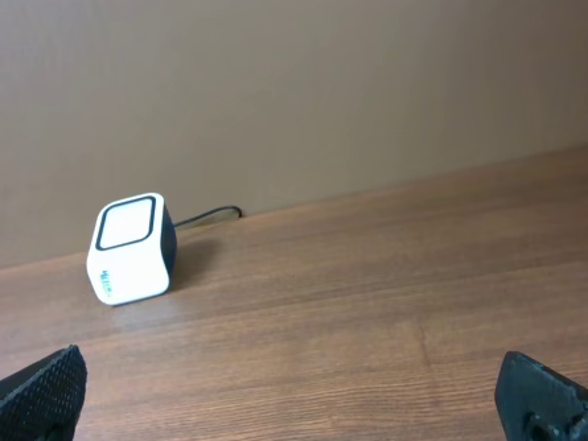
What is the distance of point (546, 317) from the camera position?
1.104 feet

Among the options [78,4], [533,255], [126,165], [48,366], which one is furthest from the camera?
[126,165]

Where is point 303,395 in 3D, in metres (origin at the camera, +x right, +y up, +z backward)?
(0.007, -0.132, -0.326)

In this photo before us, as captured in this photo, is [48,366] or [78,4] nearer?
[48,366]

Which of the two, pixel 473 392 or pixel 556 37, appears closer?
pixel 473 392

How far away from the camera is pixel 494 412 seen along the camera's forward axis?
0.909 ft

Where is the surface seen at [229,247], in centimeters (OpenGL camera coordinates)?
(-8.6, -3.6, -56.7)

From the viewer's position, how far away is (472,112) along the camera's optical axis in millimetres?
571

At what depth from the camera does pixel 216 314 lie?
44.1cm

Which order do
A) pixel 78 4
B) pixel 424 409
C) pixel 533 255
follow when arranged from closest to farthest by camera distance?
pixel 424 409 → pixel 533 255 → pixel 78 4

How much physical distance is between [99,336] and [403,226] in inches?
14.23

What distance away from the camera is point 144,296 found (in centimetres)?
49.9

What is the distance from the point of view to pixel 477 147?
593 mm

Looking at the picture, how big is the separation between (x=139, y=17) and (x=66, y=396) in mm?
537

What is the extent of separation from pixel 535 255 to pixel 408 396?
203mm

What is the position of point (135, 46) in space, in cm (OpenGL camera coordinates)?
(-20.0, 22.0, -53.4)

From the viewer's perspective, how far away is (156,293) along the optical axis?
499 millimetres

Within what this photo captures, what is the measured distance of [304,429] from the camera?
29.9 cm

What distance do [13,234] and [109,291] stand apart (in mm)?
284

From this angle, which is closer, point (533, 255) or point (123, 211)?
point (533, 255)

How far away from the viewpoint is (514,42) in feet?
1.738

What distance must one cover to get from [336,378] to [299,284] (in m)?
0.137

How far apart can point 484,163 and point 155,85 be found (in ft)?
1.517
